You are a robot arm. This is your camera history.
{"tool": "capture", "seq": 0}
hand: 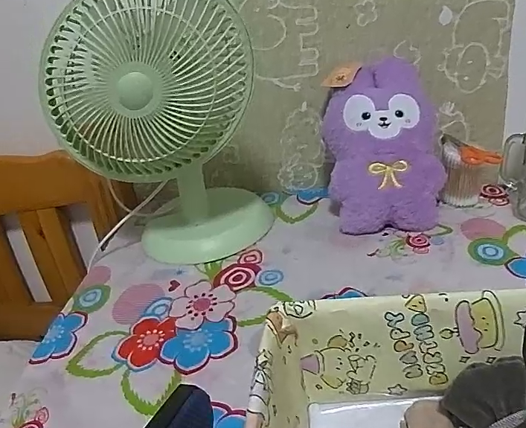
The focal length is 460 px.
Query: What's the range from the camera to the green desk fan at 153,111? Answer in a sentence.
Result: Seen from the camera, the green desk fan at 153,111 lies at a depth of 40.9 cm.
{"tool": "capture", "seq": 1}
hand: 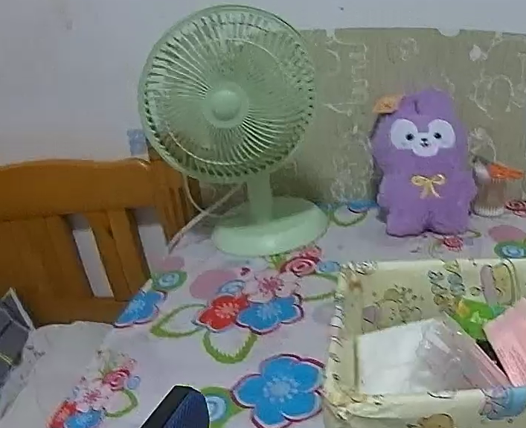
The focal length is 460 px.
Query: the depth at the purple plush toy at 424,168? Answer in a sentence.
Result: In camera coordinates, the purple plush toy at 424,168 has a depth of 59.0 cm.
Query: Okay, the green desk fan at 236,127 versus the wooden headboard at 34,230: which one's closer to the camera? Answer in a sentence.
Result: Between the green desk fan at 236,127 and the wooden headboard at 34,230, the one that comes first in depth is the green desk fan.
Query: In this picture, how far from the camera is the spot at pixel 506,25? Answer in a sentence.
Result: The spot at pixel 506,25 appears at a camera distance of 59.4 cm.
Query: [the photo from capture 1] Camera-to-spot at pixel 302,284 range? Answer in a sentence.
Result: The spot at pixel 302,284 appears at a camera distance of 53.6 cm.
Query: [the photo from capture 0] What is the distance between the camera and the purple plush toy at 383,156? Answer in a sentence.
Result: The range from the camera to the purple plush toy at 383,156 is 50.5 cm.
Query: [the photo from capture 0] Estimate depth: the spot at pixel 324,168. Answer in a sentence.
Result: The depth at the spot at pixel 324,168 is 65.3 cm.
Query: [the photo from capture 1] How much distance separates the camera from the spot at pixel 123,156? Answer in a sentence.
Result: The distance between the lens and the spot at pixel 123,156 is 81.1 cm.
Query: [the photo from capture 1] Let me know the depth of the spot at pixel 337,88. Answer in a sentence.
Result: The camera sees the spot at pixel 337,88 at a depth of 69.6 cm.
